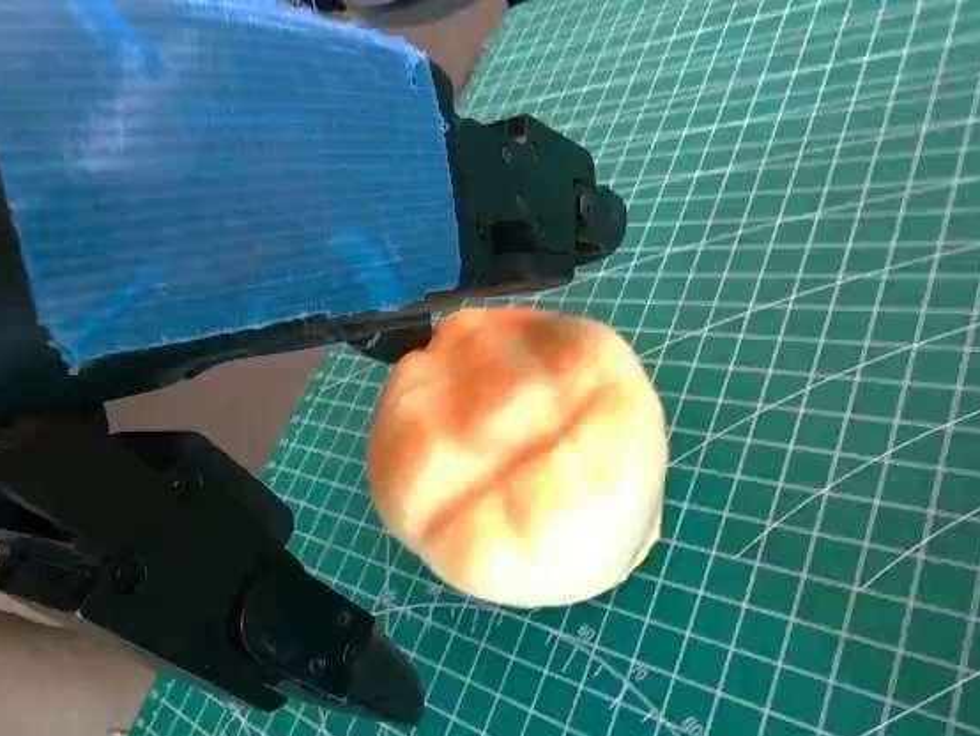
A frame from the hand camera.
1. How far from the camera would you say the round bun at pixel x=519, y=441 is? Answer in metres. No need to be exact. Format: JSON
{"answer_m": 0.15}
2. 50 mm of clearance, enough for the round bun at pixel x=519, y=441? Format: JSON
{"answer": false}
